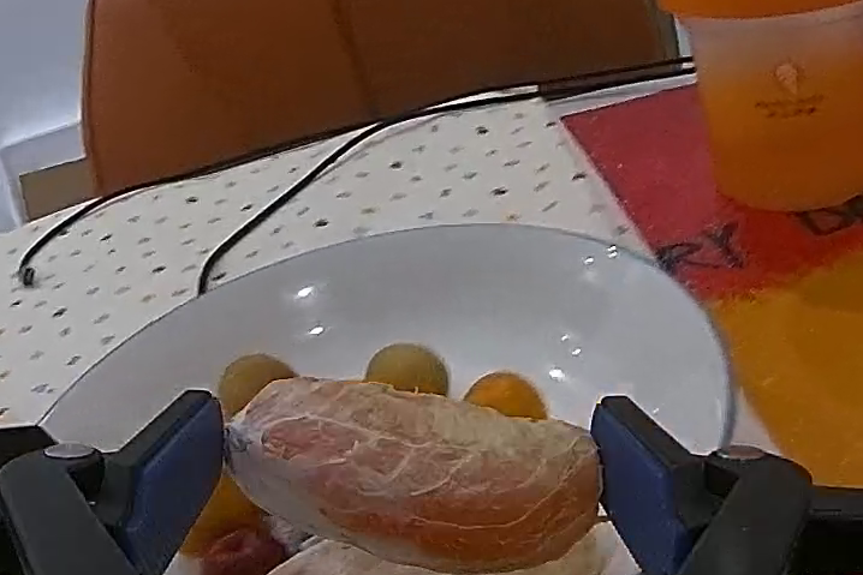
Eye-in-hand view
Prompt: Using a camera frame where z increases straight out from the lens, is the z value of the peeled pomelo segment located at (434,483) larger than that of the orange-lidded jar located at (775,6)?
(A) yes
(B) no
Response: B

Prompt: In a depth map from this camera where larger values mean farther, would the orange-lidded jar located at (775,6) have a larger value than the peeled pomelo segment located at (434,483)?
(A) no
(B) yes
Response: B

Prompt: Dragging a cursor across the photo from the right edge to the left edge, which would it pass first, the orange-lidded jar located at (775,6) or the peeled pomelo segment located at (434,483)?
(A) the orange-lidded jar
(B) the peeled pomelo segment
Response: A

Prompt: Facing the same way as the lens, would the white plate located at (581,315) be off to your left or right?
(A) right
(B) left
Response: A

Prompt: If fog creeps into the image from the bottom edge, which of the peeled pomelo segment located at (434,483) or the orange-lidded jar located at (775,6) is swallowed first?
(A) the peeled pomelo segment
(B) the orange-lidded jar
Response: A

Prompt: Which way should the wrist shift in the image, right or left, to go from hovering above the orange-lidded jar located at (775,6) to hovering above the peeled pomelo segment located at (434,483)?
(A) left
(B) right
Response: A

